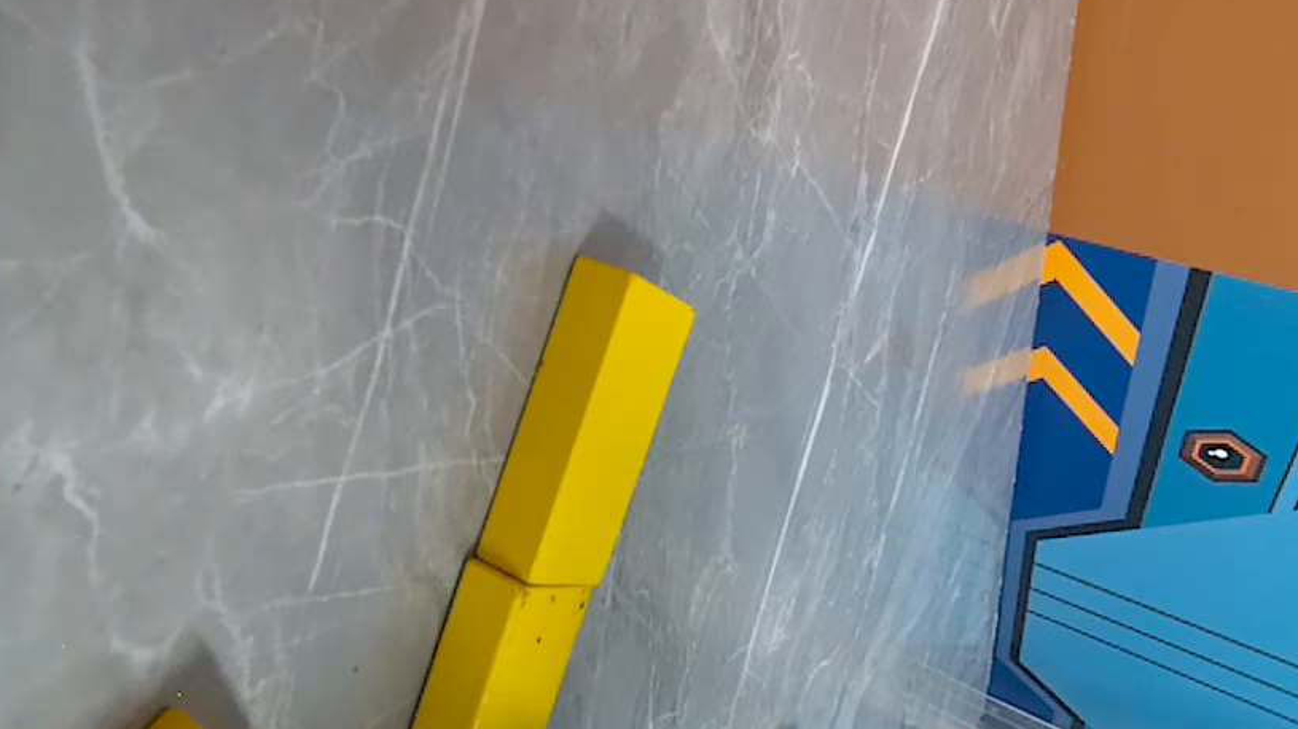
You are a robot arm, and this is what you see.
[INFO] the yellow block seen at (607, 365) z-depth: 20.8 cm
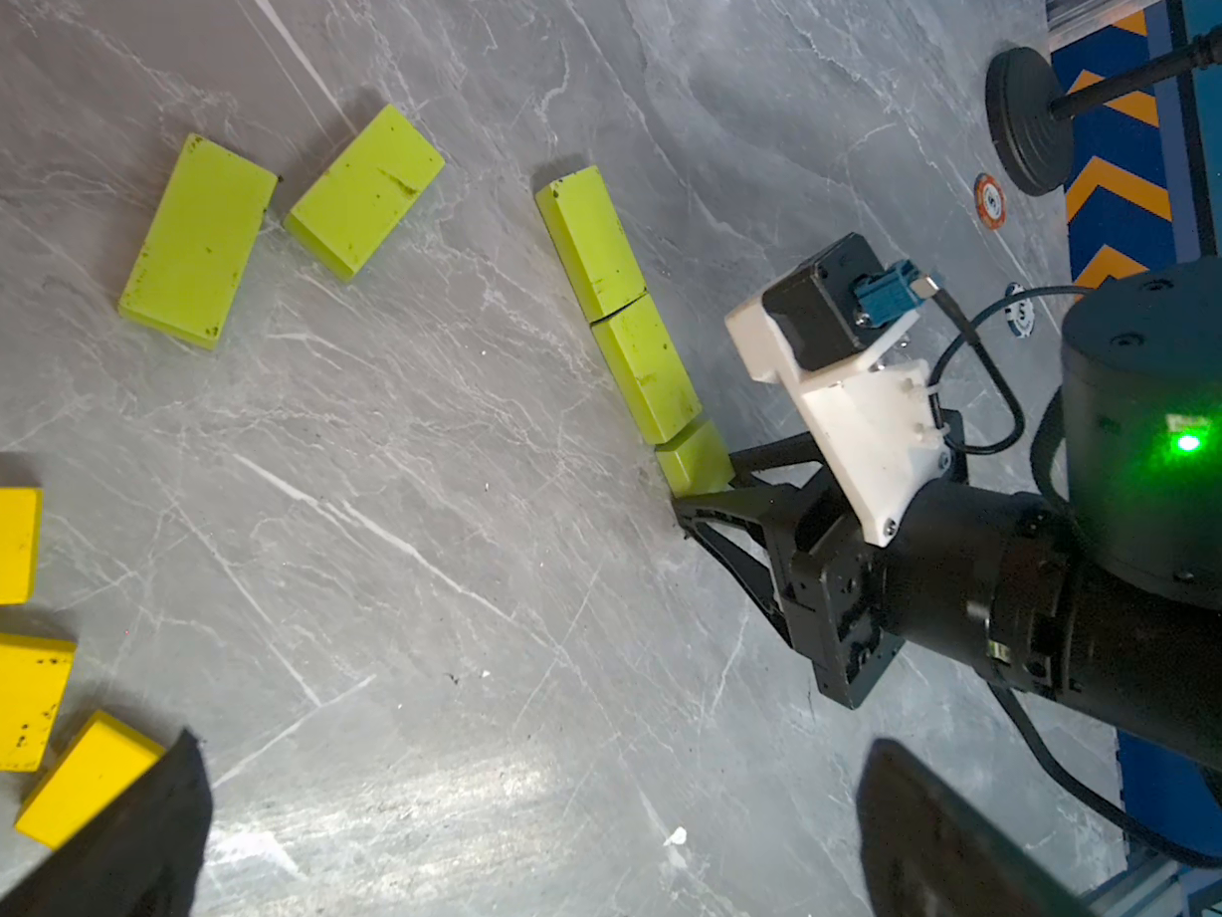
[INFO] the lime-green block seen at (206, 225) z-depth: 21.8 cm
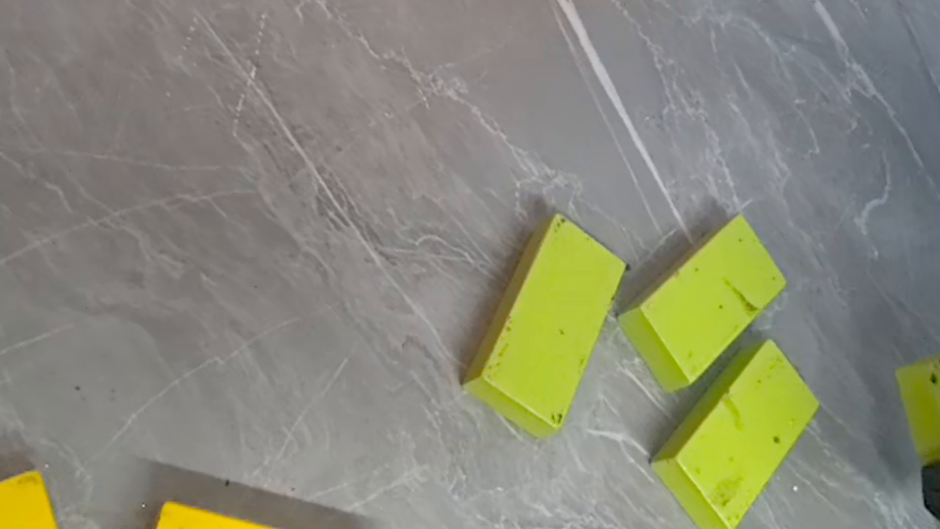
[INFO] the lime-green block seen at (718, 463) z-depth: 28.6 cm
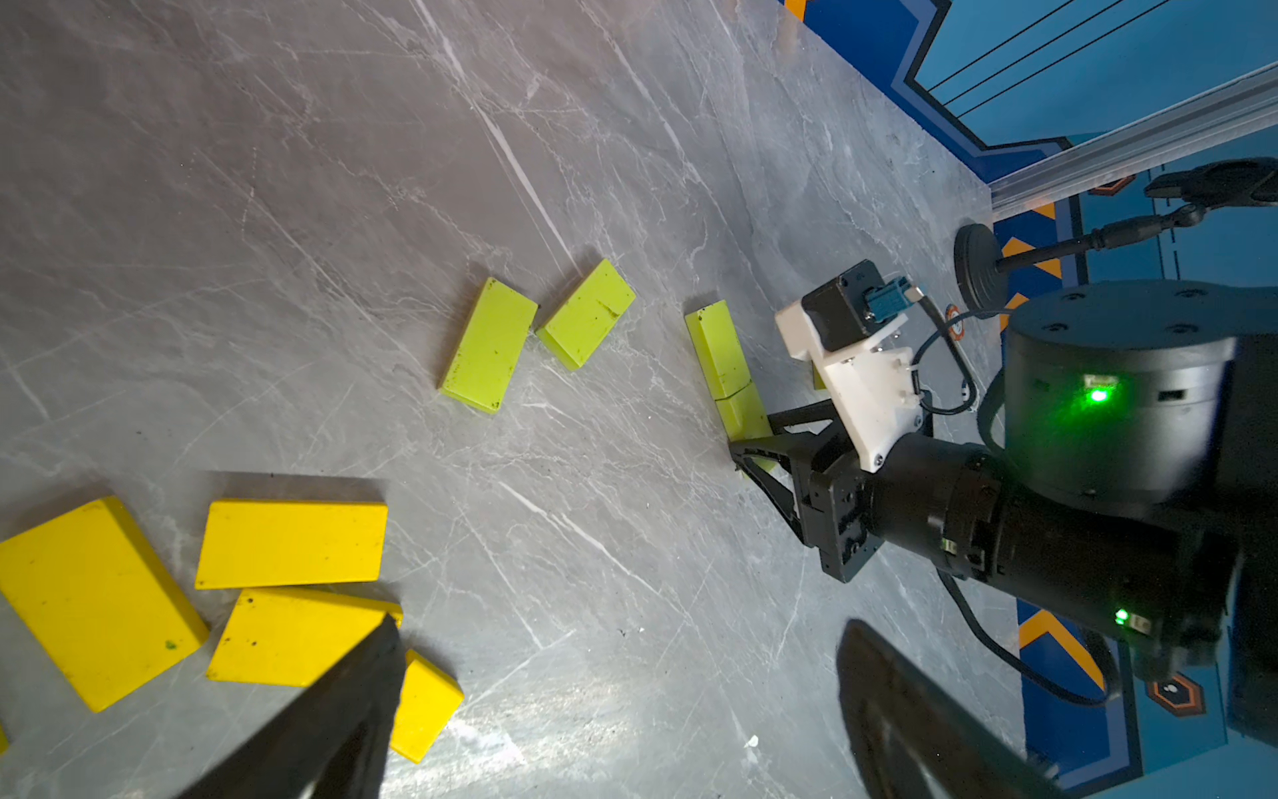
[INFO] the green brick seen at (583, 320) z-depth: 25.7 cm
